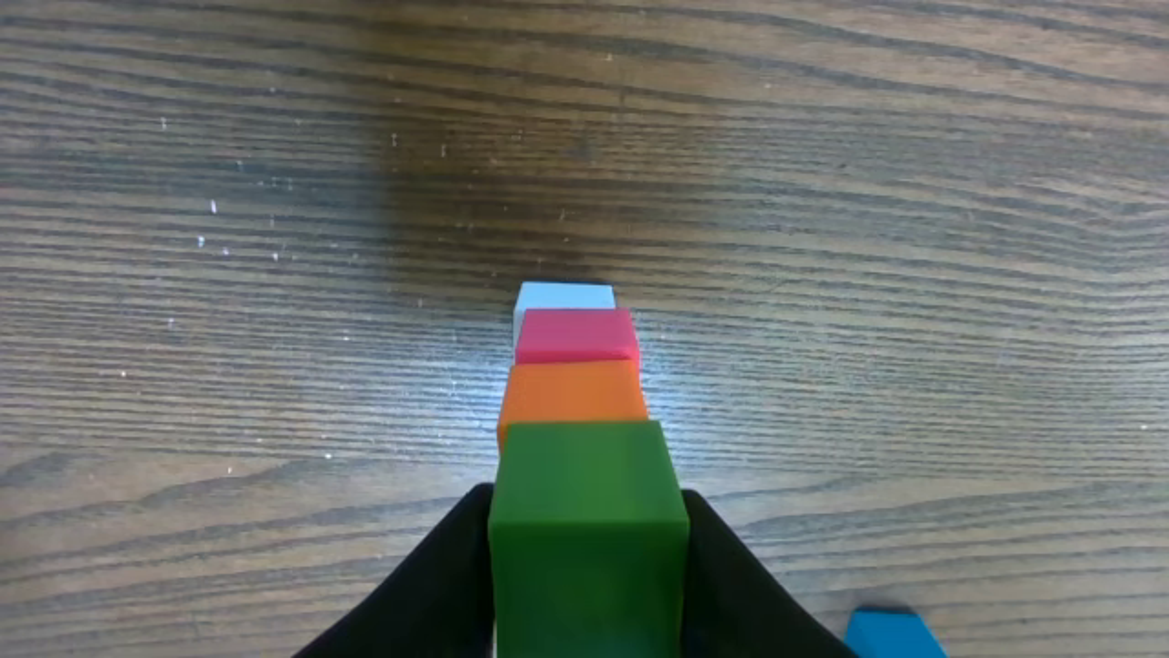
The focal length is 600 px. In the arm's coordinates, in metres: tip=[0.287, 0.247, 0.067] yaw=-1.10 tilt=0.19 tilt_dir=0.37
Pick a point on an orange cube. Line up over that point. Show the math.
Orange cube: pixel (570, 392)
Where the gripper would land: (583, 519)
Gap right in the image ≈ -0.003 m
Gap up in the image ≈ 0.017 m
Image right, in the arm's axes = (cos(yaw), sin(yaw)) = (cos(-1.10), sin(-1.10)) = (0.454, -0.891)
Image up, in the arm's axes = (-sin(yaw), cos(yaw)) = (0.891, 0.454)
Move = gap right × image right + gap up × image up = -0.003 × (0.454, -0.891) + 0.017 × (0.891, 0.454) = (0.014, 0.010) m
Target = tip + move = (0.287, 0.247) + (0.014, 0.010) = (0.301, 0.257) m
Distance to move = √(0.014² + 0.010²) = 0.017 m
Lined up to begin with (within 0.02 m)? 0.017 < 0.02, so yes
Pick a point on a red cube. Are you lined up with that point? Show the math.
Red cube: pixel (579, 333)
Where the gripper would land: (583, 519)
Gap right in the image ≈ -0.001 m
Gap up in the image ≈ 0.022 m
Image right, in the arm's axes = (cos(yaw), sin(yaw)) = (cos(-1.10), sin(-1.10)) = (0.454, -0.891)
Image up, in the arm's axes = (-sin(yaw), cos(yaw)) = (0.891, 0.454)
Move = gap right × image right + gap up × image up = -0.001 × (0.454, -0.891) + 0.022 × (0.891, 0.454) = (0.019, 0.011) m
Target = tip + move = (0.287, 0.247) + (0.019, 0.011) = (0.306, 0.258) m
Distance to move = √(0.019² + 0.011²) = 0.022 m
Lined up (within 0.02 m)? 0.022 ≥ 0.02, so no
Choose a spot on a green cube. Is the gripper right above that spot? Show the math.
Green cube: pixel (589, 512)
Where the gripper would land: (583, 519)
Gap right in the image ≈ 0.000 m
Gap up in the image ≈ 0.015 m
Image right, in the arm's axes = (cos(yaw), sin(yaw)) = (cos(-1.10), sin(-1.10)) = (0.454, -0.891)
Image up, in the arm's axes = (-sin(yaw), cos(yaw)) = (0.891, 0.454)
Move = gap right × image right + gap up × image up = 0.000 × (0.454, -0.891) + 0.015 × (0.891, 0.454) = (0.013, 0.007) m
Target = tip + move = (0.287, 0.247) + (0.013, 0.007) = (0.300, 0.254) m
Distance to move = √(0.013² + 0.007²) = 0.015 m
Lined up (within 0.02 m)? 0.015 < 0.02, so yes
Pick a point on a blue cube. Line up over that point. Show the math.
Blue cube: pixel (895, 633)
Where the gripper would land: (583, 519)
Gap right in the image ≈ 0.112 m
Gap up in the image ≈ -0.101 m
Image right, in the arm's axes = (cos(yaw), sin(yaw)) = (cos(-1.10), sin(-1.10)) = (0.454, -0.891)
Image up, in the arm's axes = (-sin(yaw), cos(yaw)) = (0.891, 0.454)
Move = gap right × image right + gap up × image up = 0.112 × (0.454, -0.891) + (-0.101) × (0.891, 0.454) = (-0.039, -0.146) m
Target = tip + move = (0.287, 0.247) + (-0.039, -0.146) = (0.248, 0.101) m
Distance to move = √((-0.039)² + (-0.146)²) = 0.151 m
Lined up to begin with (within 0.02 m)? 0.151 ≥ 0.02, so no
